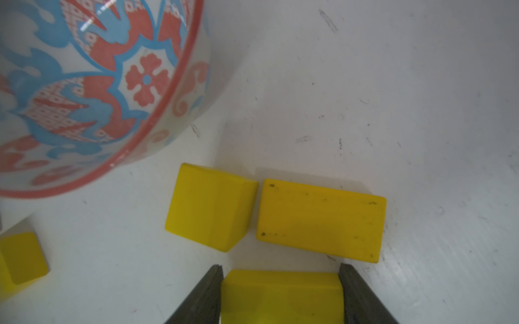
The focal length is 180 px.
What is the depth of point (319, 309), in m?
0.080
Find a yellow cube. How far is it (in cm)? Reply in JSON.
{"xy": [211, 207], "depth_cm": 7.6}
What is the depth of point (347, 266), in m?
0.087
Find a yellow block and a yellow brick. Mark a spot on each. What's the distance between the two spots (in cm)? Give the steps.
Yellow block: pixel (280, 294), depth ≈ 7.8 cm
Yellow brick: pixel (320, 218), depth ≈ 8.5 cm
Gap across the image ≈ 3.4 cm
Depth gap = 8.5 - 7.8 = 0.7 cm
Total distance = √(gap across the image² + depth gap²) = √(3.4² + 0.7²) = 3.5 cm
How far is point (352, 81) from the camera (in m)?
0.100
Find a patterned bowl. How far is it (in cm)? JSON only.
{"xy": [85, 83], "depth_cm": 10.4}
